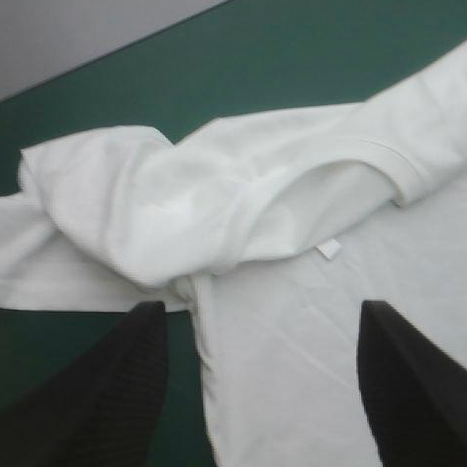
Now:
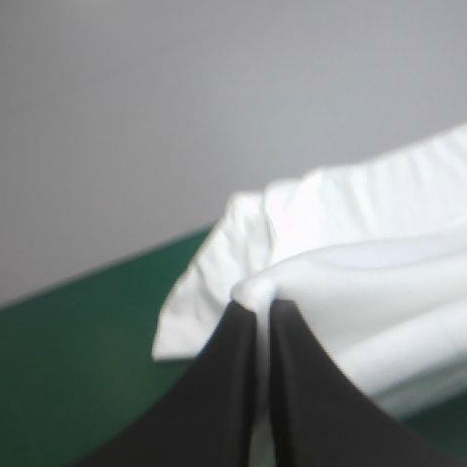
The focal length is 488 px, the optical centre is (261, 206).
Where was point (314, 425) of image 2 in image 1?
on the gripper
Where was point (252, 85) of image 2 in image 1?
out of view
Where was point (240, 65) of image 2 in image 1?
out of view
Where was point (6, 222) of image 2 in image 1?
out of view
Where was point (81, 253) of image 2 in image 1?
out of view
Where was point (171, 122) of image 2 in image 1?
out of view
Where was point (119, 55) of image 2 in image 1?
out of view
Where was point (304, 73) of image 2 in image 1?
out of view
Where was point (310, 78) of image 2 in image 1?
out of view
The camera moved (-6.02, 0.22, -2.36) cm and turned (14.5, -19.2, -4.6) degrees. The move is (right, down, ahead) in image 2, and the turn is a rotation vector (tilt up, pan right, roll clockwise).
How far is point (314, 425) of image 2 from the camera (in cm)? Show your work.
Same point in image 1: it moves with the camera, so can't triangulate
Depth ~ 6.8 cm
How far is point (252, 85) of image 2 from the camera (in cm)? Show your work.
Same point in image 1: out of view, so can't triangulate
Depth ~ 62.7 cm
